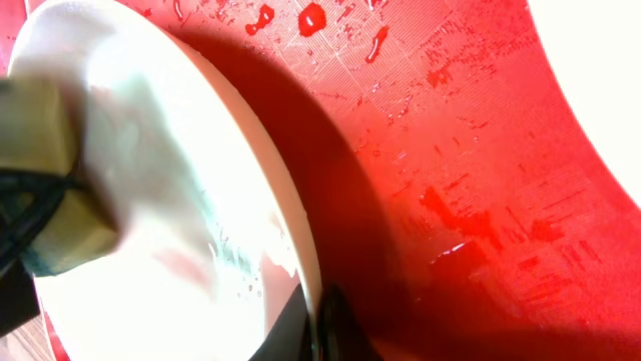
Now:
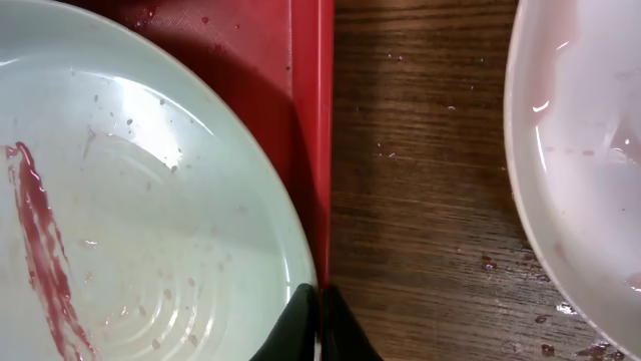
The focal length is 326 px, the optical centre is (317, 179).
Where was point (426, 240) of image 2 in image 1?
out of view
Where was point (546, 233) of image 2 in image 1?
out of view
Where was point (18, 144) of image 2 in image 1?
out of view
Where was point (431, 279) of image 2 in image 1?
out of view
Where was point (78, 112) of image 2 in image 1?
out of view
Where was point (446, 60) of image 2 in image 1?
out of view
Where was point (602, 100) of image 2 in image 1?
out of view
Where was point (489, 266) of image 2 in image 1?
out of view
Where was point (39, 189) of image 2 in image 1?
out of view
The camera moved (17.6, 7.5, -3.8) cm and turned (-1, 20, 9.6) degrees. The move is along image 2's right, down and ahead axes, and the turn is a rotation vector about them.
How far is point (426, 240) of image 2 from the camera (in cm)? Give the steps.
Same point in image 1: out of view, so can't triangulate
Depth by eye ≈ 11.1 cm
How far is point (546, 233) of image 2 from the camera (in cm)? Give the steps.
Same point in image 1: out of view, so can't triangulate
Depth by eye ≈ 9.8 cm
